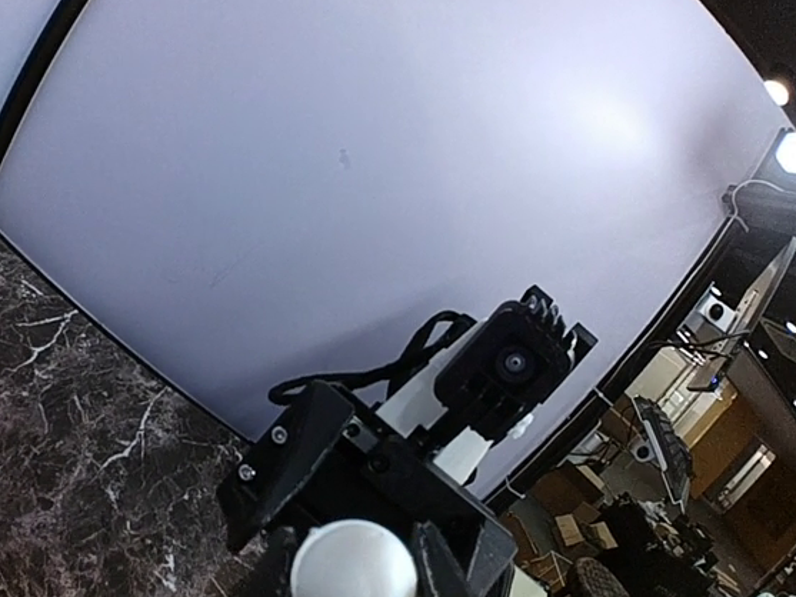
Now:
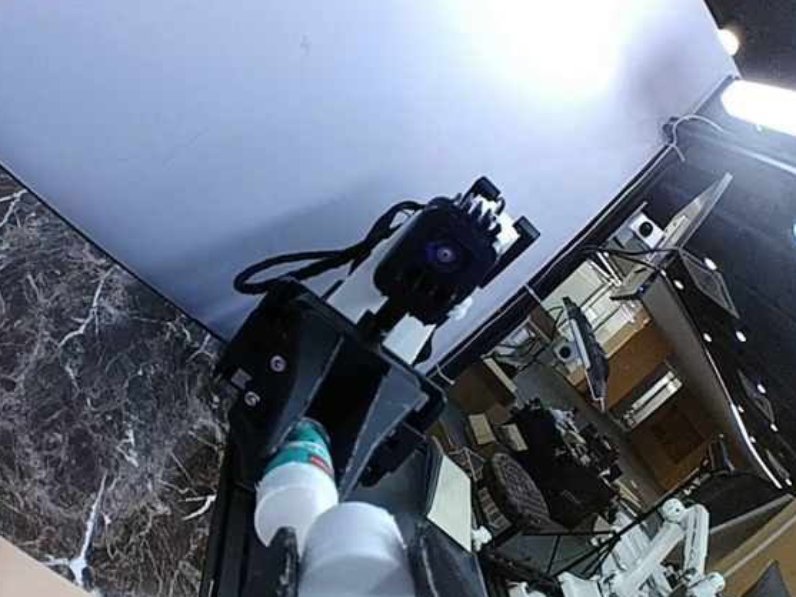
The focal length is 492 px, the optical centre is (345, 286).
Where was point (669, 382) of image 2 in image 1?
[762, 456]
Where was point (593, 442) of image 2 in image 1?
[686, 531]
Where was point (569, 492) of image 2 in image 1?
[663, 586]
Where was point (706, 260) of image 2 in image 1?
[788, 324]
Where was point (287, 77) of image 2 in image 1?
[329, 194]
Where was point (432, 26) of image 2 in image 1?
[470, 126]
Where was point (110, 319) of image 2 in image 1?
[158, 442]
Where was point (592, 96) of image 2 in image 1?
[644, 177]
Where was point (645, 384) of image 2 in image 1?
[738, 462]
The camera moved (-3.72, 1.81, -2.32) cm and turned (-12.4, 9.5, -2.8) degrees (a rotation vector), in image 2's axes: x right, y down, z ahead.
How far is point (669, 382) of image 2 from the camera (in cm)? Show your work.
Same point in image 1: (762, 456)
Lens distortion: too large to triangulate
Estimated depth ≈ 461.8 cm
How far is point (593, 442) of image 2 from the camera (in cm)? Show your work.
Same point in image 1: (686, 531)
Lens distortion: too large to triangulate
Estimated depth ≈ 354.9 cm
